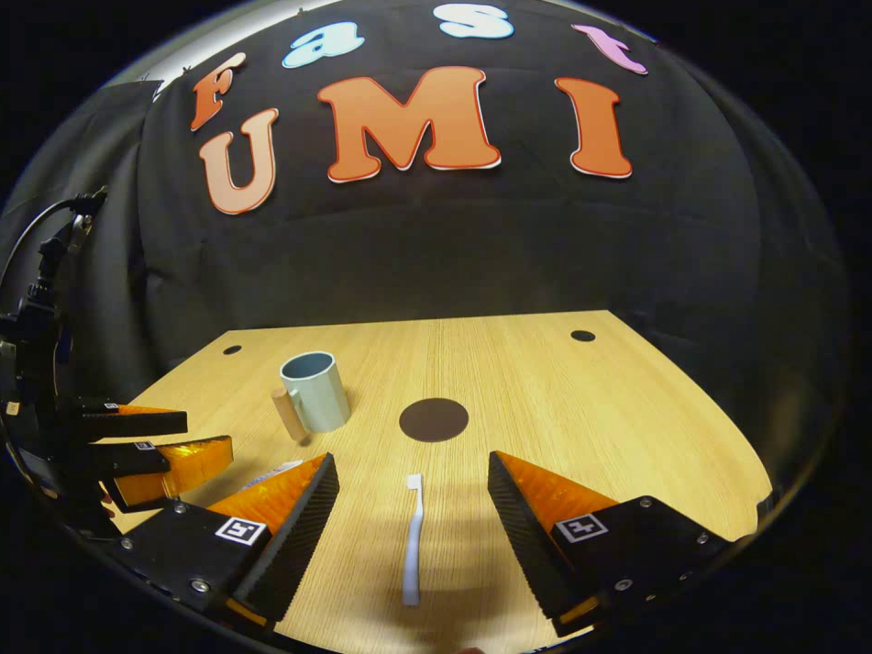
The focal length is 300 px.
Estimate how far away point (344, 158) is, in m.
0.50
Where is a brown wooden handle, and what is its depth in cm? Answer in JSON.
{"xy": [281, 400], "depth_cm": 31.0}
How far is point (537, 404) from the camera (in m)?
0.36
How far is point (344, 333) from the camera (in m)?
0.67
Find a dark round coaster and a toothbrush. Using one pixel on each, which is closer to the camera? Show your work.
Dark round coaster: pixel (432, 421), depth: about 36.0 cm
Toothbrush: pixel (412, 478), depth: about 27.9 cm
Comparison: 27.9 < 36.0
Answer: toothbrush
